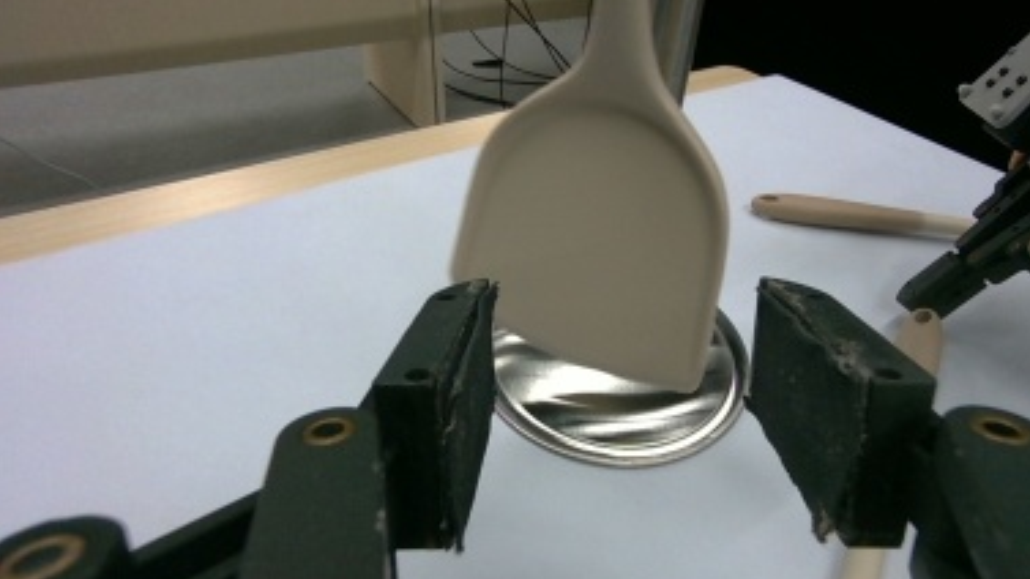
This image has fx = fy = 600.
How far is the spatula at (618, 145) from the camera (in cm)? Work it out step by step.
Actual size ≈ 11.3 cm
Opposite edges: (567, 358), (650, 15)
Apparent size = √((650 − 567)² + (358 − 15)²) = 353 px
Depth = focal length × actual size ÷ apparent size = 600 × 11.3 ÷ 353 = 19.2 cm
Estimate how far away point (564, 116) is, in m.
0.179
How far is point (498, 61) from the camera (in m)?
2.338
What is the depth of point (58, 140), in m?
1.891
